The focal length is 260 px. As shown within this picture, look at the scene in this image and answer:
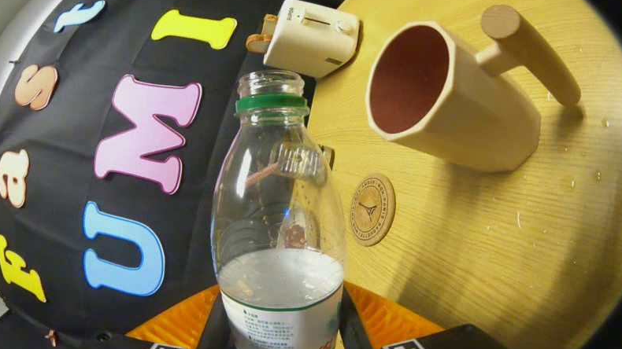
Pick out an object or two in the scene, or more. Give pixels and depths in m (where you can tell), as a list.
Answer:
- worktop (485, 241): 0.164 m
- uncapped bottle (280, 241): 0.092 m
- coaster (372, 209): 0.323 m
- cup (446, 100): 0.104 m
- small cream toaster (310, 37): 0.395 m
- pale wooden table (524, 241)

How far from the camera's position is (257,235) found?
0.091 meters

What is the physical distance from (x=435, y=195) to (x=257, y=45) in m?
0.458

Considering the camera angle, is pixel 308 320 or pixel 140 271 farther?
pixel 140 271

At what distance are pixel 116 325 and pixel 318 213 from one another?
37.56 inches

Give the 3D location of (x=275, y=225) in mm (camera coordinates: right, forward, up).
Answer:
(-13, 92, -22)

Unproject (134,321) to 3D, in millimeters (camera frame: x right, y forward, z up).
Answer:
(-557, 548, -549)

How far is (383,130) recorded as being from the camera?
0.149 m

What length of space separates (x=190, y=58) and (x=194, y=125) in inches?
10.35

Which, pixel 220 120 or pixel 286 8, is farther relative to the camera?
pixel 220 120

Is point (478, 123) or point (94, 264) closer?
point (478, 123)

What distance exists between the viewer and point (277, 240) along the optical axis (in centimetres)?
9.2

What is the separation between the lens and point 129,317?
1.787 feet

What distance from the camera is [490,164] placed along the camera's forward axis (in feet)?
0.520

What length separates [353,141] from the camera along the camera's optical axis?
436 millimetres

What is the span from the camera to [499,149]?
13.8cm

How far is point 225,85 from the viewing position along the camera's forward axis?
2.245 feet

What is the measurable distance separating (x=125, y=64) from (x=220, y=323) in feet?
2.928
